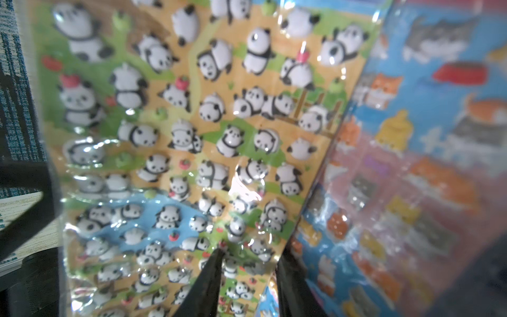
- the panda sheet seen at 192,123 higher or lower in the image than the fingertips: higher
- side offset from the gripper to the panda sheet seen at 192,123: left 2.3 cm
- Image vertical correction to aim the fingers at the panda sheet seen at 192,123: up
